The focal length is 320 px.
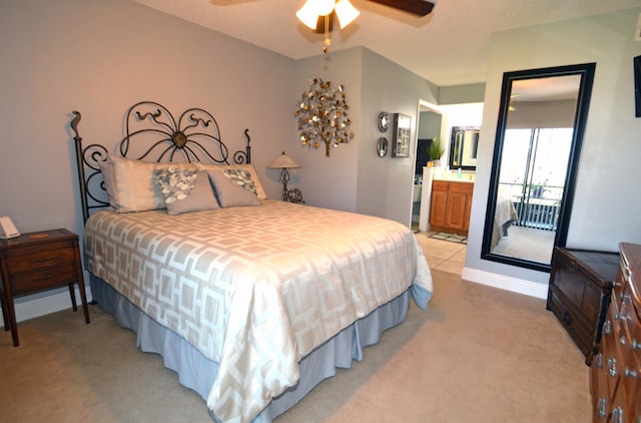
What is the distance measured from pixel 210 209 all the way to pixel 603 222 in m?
3.35

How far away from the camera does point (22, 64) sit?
2.24m

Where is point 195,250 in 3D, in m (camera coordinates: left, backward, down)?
(0.65, -1.66, 0.20)

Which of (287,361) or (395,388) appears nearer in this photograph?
(287,361)

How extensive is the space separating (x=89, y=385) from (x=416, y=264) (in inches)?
87.4

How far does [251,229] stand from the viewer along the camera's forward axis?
2109 millimetres

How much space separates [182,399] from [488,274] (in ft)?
9.90

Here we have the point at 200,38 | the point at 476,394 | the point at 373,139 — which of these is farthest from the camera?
the point at 373,139

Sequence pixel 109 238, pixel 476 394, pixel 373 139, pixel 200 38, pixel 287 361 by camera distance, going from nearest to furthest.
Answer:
pixel 287 361
pixel 476 394
pixel 109 238
pixel 200 38
pixel 373 139

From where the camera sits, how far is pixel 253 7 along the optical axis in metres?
2.71

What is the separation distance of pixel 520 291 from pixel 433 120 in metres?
4.03

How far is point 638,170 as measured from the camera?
2.56 meters

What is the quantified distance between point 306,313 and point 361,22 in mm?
2683

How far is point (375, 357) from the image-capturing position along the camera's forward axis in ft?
6.78

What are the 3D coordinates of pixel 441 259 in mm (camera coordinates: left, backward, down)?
(-1580, -4168, 623)

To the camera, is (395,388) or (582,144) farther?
(582,144)

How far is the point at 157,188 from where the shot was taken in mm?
2633

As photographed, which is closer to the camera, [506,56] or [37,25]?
[37,25]

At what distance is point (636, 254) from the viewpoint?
1.58 m

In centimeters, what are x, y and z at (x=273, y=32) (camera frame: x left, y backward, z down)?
(48, -327, -184)

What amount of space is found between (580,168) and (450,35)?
1.73 m

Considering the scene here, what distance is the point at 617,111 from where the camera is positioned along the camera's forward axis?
2602 millimetres

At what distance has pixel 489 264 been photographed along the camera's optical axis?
334cm
